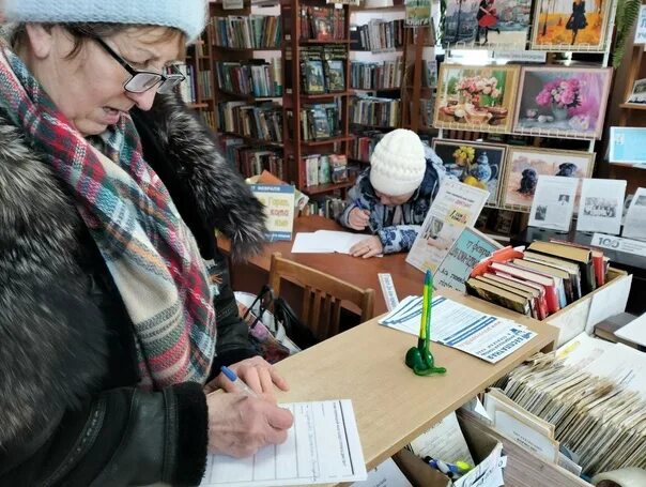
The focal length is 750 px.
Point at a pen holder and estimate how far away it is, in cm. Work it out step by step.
Position in the image: (423, 361)
Opposite edges: (409, 349), (444, 373)
Apparent span = sqrt((444 - 409)^2 + (373 - 349)^2) = 42 px
Actual span: about 7.3 cm
Depth = focal length * actual span / apparent span = 750 * 7.3 / 42 = 130.4 cm
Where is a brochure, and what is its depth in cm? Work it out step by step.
Position in the image: (445, 223)
Opposite edges: (415, 267), (471, 186)
Apparent span = sqrt((471 - 415)^2 + (267 - 186)^2) = 98 px
Actual span: about 27.0 cm
Depth = focal length * actual span / apparent span = 750 * 27.0 / 98 = 206.6 cm
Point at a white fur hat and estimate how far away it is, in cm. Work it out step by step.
Position in the image: (398, 163)
Opposite edges: (388, 195), (408, 130)
Apparent span = sqrt((408 - 388)^2 + (195 - 130)^2) = 68 px
Actual span: about 21.2 cm
Depth = focal length * actual span / apparent span = 750 * 21.2 / 68 = 233.8 cm
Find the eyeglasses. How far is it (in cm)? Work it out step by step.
Position in the image: (143, 76)
Opposite edges: (92, 37), (172, 90)
Apparent span = sqrt((172 - 92)^2 + (90 - 37)^2) = 96 px
Actual span: about 15.3 cm
Depth = focal length * actual span / apparent span = 750 * 15.3 / 96 = 119.5 cm
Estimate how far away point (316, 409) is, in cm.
120.3
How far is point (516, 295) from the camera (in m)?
1.466
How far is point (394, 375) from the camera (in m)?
1.272
